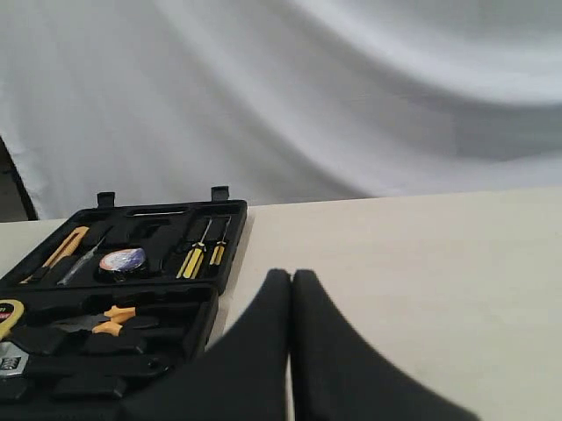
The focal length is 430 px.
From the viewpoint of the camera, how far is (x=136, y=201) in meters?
1.205

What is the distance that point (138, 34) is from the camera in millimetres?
1025

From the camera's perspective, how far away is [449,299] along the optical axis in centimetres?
45.1

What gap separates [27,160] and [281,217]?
0.868m

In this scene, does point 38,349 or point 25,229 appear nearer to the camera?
point 38,349

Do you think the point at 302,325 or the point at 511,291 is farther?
the point at 511,291

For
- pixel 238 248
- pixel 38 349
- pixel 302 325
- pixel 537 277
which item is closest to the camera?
pixel 302 325

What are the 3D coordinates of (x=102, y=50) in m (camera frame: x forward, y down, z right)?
(1.050, -0.343, -0.428)

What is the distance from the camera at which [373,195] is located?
1116mm

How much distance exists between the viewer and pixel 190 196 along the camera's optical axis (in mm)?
1187

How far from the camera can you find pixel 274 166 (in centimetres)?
112.1

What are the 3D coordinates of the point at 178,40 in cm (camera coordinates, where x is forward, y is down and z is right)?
(102.1, -35.7, -23.8)

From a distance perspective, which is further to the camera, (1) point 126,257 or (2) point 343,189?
(2) point 343,189

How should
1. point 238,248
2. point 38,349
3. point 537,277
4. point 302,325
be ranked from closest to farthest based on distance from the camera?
point 302,325 → point 38,349 → point 537,277 → point 238,248

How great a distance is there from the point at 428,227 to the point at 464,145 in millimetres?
528

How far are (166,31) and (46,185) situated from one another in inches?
21.88

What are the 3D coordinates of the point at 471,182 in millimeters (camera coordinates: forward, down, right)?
(1071, -24, 471)

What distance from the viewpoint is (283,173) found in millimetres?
1126

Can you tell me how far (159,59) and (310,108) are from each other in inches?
15.00

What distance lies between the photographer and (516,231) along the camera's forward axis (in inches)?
21.94

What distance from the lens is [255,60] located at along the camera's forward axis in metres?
1.018

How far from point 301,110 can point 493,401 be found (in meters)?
0.810

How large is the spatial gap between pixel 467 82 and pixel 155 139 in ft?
2.517
